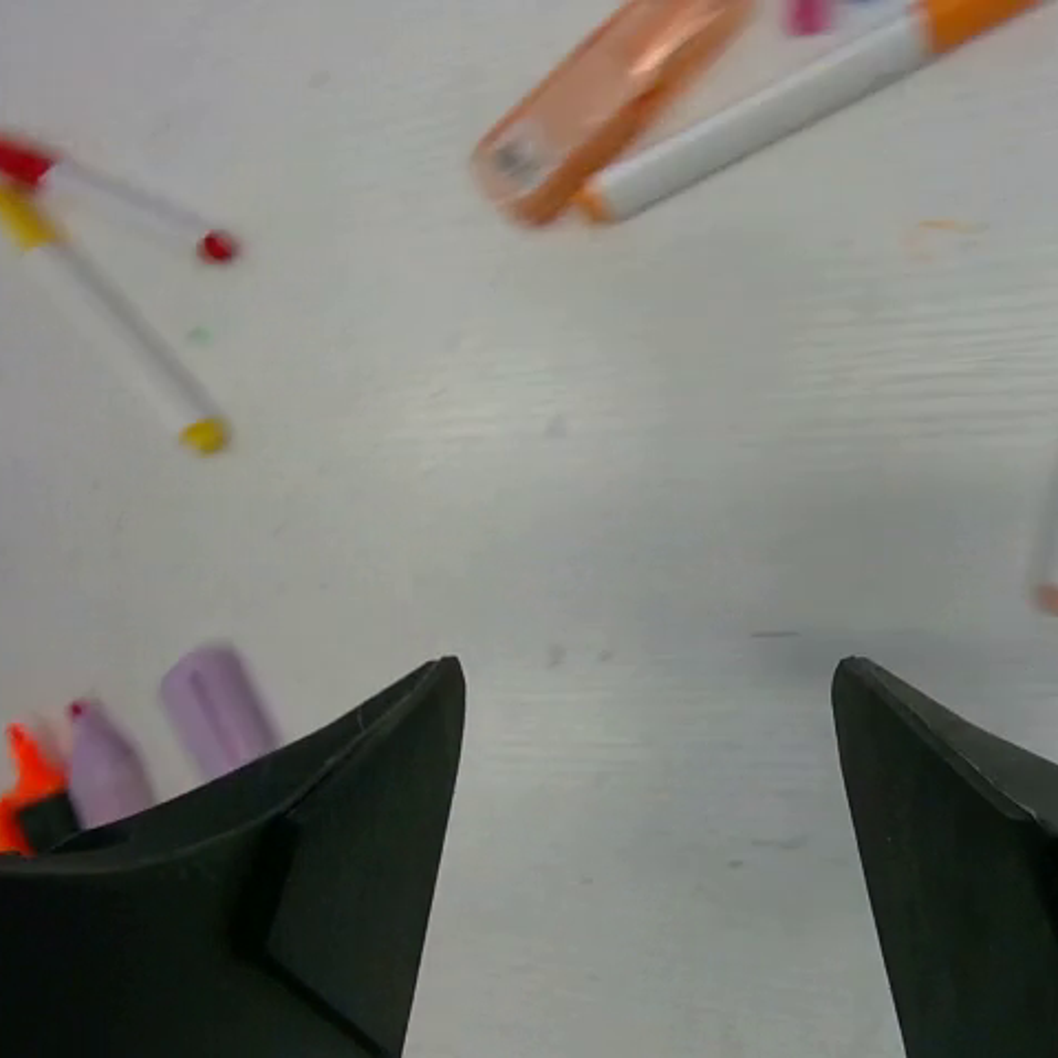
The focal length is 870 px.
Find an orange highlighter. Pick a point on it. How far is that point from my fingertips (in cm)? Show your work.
Where the fingertips would meet: at (646, 647), depth ≈ 14.9 cm
Orange highlighter: at (633, 65), depth ≈ 21.6 cm
Forward = object depth − fingertip depth = 21.6 − 14.9 = 6.7 cm
Right of the fingertips ≈ -0.4 cm
Down from the fingertips ≈ -13.8 cm
Straight-line distance = √(forward² + right² + down²) = √(6.7² + (-0.4)² + (-13.8)²) = 15.3 cm
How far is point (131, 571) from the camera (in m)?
0.295
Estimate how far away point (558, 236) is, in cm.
23.9
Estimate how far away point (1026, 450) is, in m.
0.209
